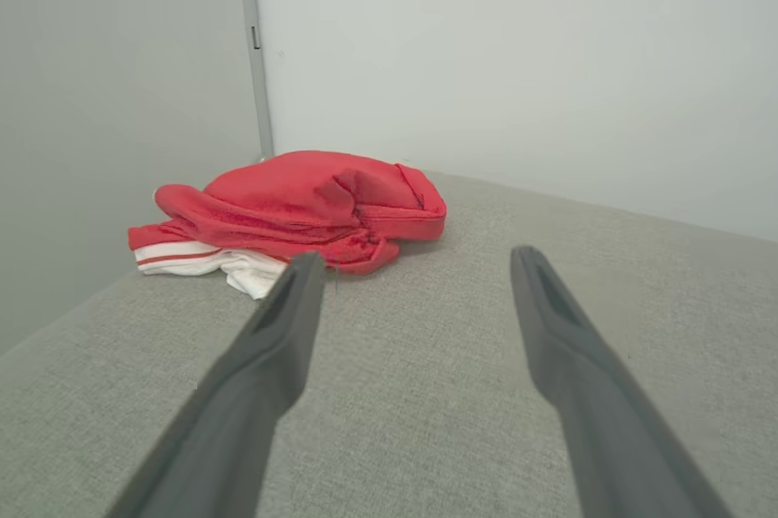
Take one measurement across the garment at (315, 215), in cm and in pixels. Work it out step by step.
Physical size ≈ 24.6 cm
Opposite edges: (129, 244), (439, 196)
Apparent size = sqrt((439 - 129)^2 + (244 - 196)^2) = 314 px
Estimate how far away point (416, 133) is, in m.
0.763
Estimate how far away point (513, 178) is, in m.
0.731
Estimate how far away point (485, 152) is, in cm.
73.2
